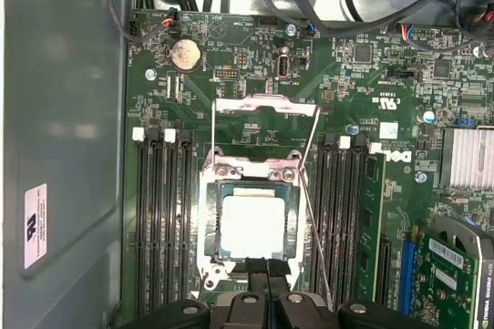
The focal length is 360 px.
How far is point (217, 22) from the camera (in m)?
0.248
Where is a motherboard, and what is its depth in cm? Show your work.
Pixel: (272, 130)
Edges: (325, 297), (344, 38)
Apparent size = √((344 − 325)² + (297 − 38)²) = 260 px
Physical size ≈ 18.7 cm
Distance = focal length × physical size / apparent size = 360 × 18.7 / 260 = 25.9 cm
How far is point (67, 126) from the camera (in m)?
0.165
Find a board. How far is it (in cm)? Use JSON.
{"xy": [369, 81], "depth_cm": 25.5}
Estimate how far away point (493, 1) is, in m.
0.266
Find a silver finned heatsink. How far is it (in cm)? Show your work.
Pixel: (477, 154)
Edges: (475, 188), (478, 129)
Apparent size = √((478 − 475)² + (188 − 129)²) = 59 px
Physical size ≈ 4.2 cm
Distance = focal length × physical size / apparent size = 360 × 4.2 / 59 = 25.6 cm
